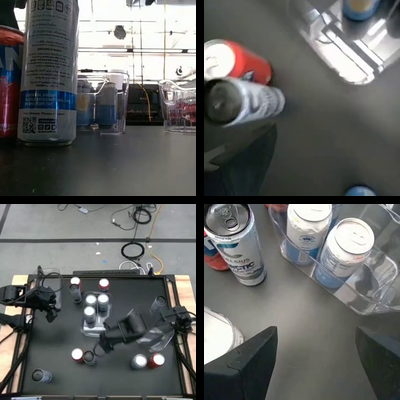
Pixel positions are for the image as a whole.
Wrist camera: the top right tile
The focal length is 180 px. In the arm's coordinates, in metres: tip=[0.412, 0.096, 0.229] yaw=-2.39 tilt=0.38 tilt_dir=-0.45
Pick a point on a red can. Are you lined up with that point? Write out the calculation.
Red can: pixel (229, 62)
Spot straight below the gripper: (347, 106)
Offset right in the image ≈ -0.153 m
Offset up in the image ≈ 0.063 m
Image right, in the arm's axes = (cos(yaw), sin(yaw)) = (cos(-2.39), sin(-2.39)) = (-0.731, -0.683)
Image up, in the arm's axes = (-sin(yaw), cos(yaw)) = (0.683, -0.731)
Move = offset right × image right + offset up × image up = -0.153 × (-0.731, -0.683) + 0.063 × (0.683, -0.731) = (0.155, 0.058) m
Target = tip + move = (0.412, 0.096) + (0.155, 0.058) = (0.567, 0.154) m
Length of the move = √(0.155² + 0.058²) = 0.165 m
Lined up (within 0.02 m)? 0.165 ≥ 0.02, so no
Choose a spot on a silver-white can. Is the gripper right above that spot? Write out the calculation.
Silver-white can: pixel (240, 102)
Spot straight below the gripper: (347, 106)
Offset right in the image ≈ -0.116 m
Offset up in the image ≈ 0.012 m
Image right, in the arm's axes = (cos(yaw), sin(yaw)) = (cos(-2.39), sin(-2.39)) = (-0.731, -0.683)
Image up, in the arm's axes = (-sin(yaw), cos(yaw)) = (0.683, -0.731)
Move = offset right × image right + offset up × image up = -0.116 × (-0.731, -0.683) + 0.012 × (0.683, -0.731) = (0.093, 0.070) m
Target = tip + move = (0.412, 0.096) + (0.093, 0.070) = (0.505, 0.166) m
Length of the move = √(0.093² + 0.070²) = 0.116 m
Lined up (within 0.02 m)? 0.116 ≥ 0.02, so no
